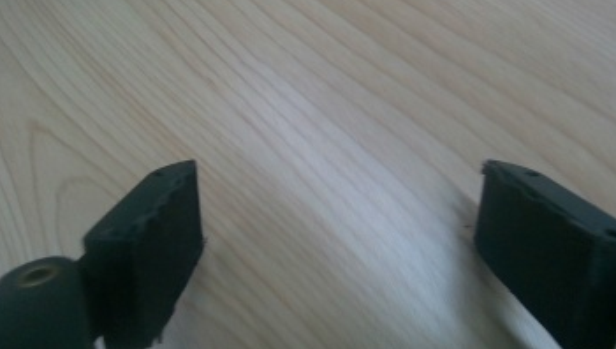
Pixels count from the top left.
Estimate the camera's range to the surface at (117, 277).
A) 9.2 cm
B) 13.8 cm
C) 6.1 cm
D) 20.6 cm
C
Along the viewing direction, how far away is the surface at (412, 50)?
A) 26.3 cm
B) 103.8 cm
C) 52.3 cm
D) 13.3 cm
D
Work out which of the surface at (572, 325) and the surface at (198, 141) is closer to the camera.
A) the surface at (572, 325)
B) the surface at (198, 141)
A
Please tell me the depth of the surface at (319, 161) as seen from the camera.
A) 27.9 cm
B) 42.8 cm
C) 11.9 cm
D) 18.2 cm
C
